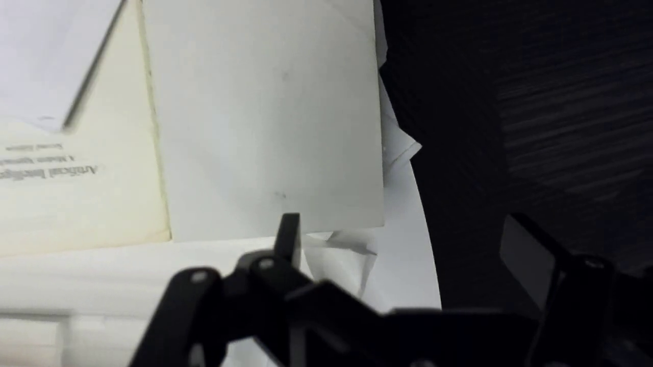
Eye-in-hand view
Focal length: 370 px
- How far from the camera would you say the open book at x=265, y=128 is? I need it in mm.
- 312 mm
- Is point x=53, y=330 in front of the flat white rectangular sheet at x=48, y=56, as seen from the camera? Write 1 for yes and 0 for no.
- 0
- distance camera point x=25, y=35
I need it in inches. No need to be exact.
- 11 in
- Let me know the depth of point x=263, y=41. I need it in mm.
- 303 mm
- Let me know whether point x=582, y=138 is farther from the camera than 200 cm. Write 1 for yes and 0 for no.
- 0
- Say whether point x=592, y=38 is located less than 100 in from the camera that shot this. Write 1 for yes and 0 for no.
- 1
